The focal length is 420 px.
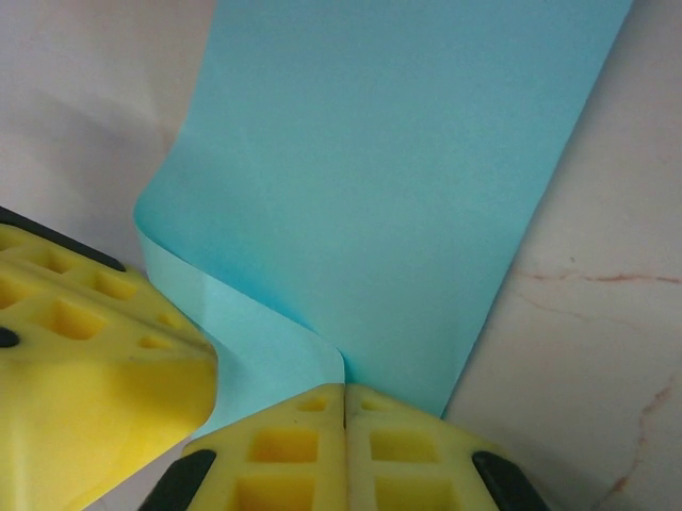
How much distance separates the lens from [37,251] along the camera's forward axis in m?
0.090

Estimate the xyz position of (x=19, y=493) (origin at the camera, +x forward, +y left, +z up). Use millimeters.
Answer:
(63, 48, -36)

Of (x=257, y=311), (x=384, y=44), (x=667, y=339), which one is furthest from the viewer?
(x=257, y=311)

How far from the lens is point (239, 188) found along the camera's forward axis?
0.112 m

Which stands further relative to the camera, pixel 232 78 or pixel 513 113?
pixel 232 78

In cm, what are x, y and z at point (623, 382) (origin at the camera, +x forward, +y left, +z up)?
(6.8, -4.7, -2.1)

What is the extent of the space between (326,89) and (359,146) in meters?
0.016

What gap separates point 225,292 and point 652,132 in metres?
0.098

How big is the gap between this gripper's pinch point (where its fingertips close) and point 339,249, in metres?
0.035

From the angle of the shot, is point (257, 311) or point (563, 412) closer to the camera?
point (563, 412)

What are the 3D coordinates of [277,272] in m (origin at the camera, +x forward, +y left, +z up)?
(0.106, 0.016, -0.004)

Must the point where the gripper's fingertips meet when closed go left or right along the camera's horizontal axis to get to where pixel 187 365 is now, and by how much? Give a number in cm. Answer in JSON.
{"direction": "left", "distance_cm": 3.1}

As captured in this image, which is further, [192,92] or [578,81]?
[192,92]

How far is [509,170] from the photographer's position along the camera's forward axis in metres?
0.076

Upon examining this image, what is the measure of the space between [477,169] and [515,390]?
0.042 meters

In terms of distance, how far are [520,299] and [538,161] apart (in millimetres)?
25

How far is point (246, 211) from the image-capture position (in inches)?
4.38

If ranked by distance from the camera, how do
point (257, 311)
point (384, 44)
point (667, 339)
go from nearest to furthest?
point (667, 339), point (384, 44), point (257, 311)

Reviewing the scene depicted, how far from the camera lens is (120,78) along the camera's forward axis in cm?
13.9

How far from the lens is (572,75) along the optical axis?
70mm

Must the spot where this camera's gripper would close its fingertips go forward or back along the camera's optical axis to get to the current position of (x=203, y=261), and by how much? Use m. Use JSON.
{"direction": "forward", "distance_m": 0.028}

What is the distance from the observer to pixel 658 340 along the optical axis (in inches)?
2.58

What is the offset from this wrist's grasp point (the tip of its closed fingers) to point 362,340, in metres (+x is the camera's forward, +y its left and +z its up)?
(0.000, -0.004, 0.015)

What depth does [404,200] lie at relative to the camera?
87 millimetres

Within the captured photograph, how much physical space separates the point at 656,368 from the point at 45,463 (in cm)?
9.7

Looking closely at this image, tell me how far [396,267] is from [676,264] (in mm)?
47

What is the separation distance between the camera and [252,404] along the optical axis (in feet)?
0.368
